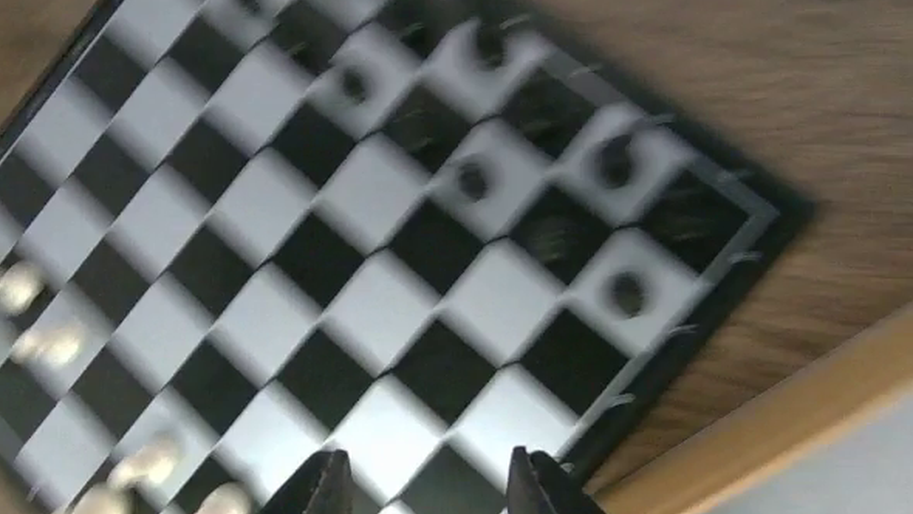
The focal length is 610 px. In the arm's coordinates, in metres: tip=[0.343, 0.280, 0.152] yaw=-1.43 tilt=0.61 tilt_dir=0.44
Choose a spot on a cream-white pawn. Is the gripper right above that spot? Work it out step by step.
Cream-white pawn: pixel (153, 463)
Going straight down, the gripper lands at: (495, 418)
Offset right in the picture: about -0.132 m
Offset up in the picture: about -0.022 m
Picture right, in the arm's axes = (cos(yaw), sin(yaw)) = (cos(-1.43), sin(-1.43)) = (0.140, -0.990)
Picture up, in the arm's axes = (-sin(yaw), cos(yaw)) = (0.990, 0.140)
Move = offset right * picture right + offset up * picture up = -0.132 * (0.140, -0.990) + (-0.022) * (0.990, 0.140) = (-0.040, 0.128) m
Target = tip + move = (0.343, 0.280) + (-0.040, 0.128) = (0.303, 0.408) m
Length of the move = sqrt((-0.040)^2 + 0.128^2) = 0.134 m
Lined up (within 0.02 m)? 0.134 >= 0.02, so no
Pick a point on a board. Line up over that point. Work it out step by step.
Board: pixel (336, 202)
Going straight down, the gripper lands at: (495, 418)
Offset right in the picture: about -0.058 m
Offset up in the picture: about 0.079 m
Picture right, in the arm's axes = (cos(yaw), sin(yaw)) = (cos(-1.43), sin(-1.43)) = (0.140, -0.990)
Picture up, in the arm's axes = (-sin(yaw), cos(yaw)) = (0.990, 0.140)
Move = offset right * picture right + offset up * picture up = -0.058 * (0.140, -0.990) + 0.079 * (0.990, 0.140) = (0.070, 0.068) m
Target = tip + move = (0.343, 0.280) + (0.070, 0.068) = (0.413, 0.348) m
Length of the move = sqrt(0.070^2 + 0.068^2) = 0.098 m
Lined up to begin with (within 0.02 m)? 0.098 >= 0.02, so no
